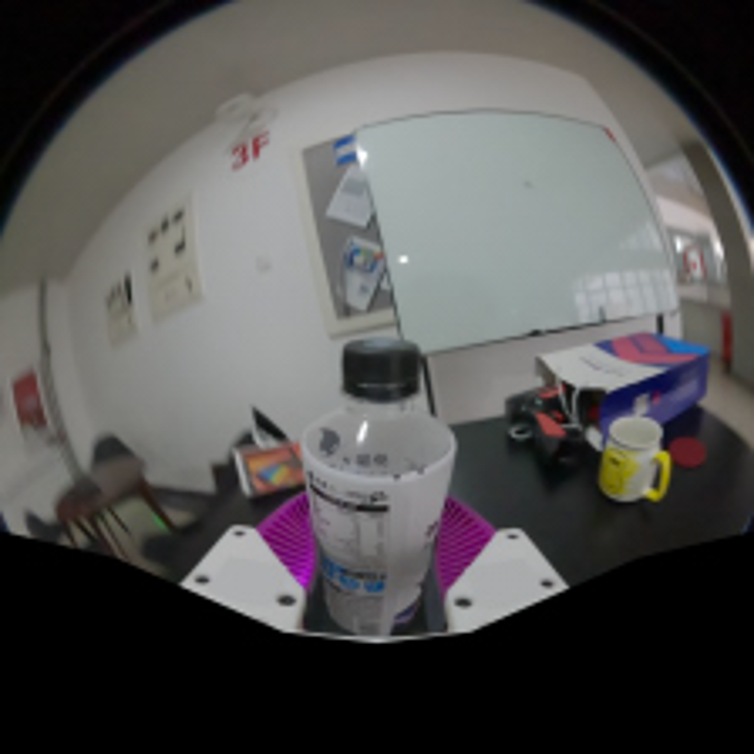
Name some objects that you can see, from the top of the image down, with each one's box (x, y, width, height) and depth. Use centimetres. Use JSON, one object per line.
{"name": "whiteboard", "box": [357, 111, 320, 242], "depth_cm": 78.8}
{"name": "bulletin board", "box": [293, 138, 104, 199], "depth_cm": 115.6}
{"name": "black and red object", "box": [505, 387, 81, 74], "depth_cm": 45.2}
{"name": "tablet", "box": [232, 444, 74, 54], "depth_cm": 56.5}

